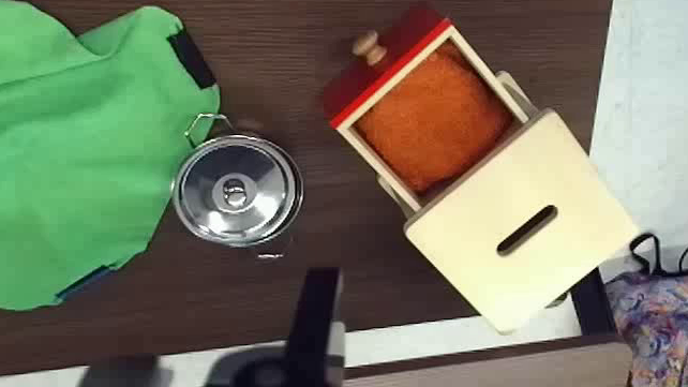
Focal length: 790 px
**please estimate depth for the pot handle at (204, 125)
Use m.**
0.655

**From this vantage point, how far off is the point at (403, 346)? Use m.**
1.445

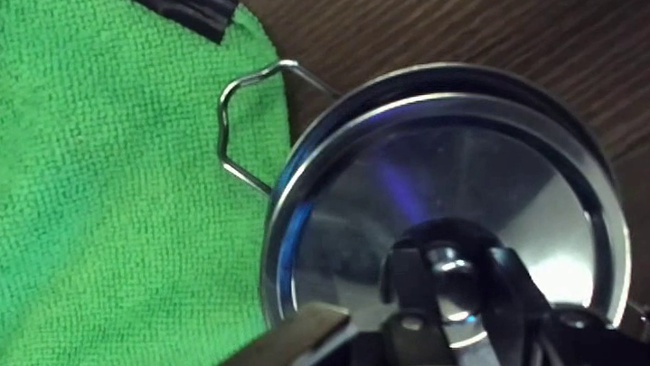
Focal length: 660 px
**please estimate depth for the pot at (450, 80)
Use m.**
0.178

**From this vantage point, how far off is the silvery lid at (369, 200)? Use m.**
0.187

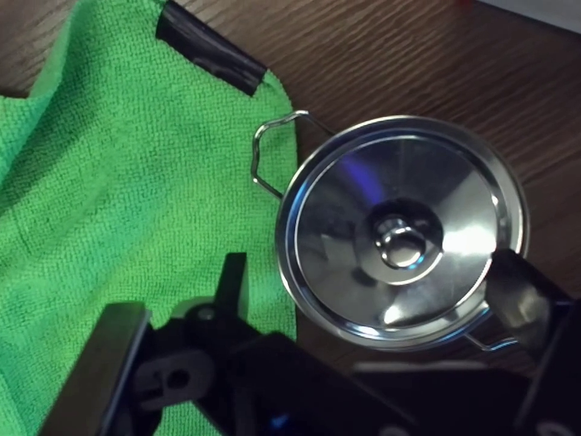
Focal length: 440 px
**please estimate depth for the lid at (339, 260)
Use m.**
0.197

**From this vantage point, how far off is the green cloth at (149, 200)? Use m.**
0.206

